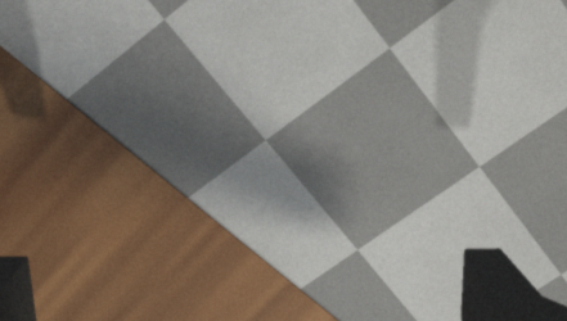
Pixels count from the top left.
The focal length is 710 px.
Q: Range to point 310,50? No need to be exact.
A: Its depth is about 13 cm.
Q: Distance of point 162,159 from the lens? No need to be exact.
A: About 14 cm.
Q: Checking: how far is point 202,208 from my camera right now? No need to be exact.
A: Close to 15 cm.
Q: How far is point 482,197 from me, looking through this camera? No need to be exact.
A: I'd say 14 cm.
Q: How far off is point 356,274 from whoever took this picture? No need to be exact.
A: Close to 15 cm.
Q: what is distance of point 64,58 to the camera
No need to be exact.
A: That's 14 cm.
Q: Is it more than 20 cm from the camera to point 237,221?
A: Nope
